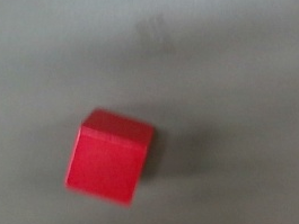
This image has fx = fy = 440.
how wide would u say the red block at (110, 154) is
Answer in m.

0.049

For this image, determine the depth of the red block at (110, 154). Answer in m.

0.295

